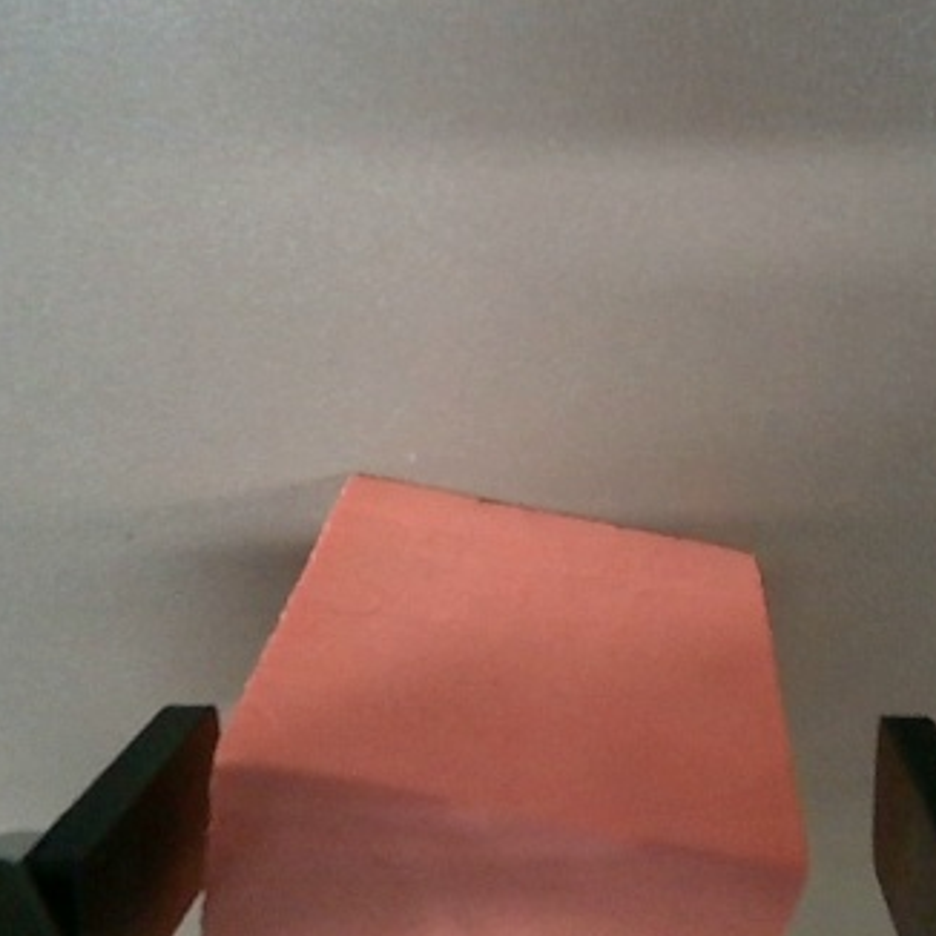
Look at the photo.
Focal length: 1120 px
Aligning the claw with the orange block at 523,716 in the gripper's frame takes 0.000 metres left and 0.025 metres up.
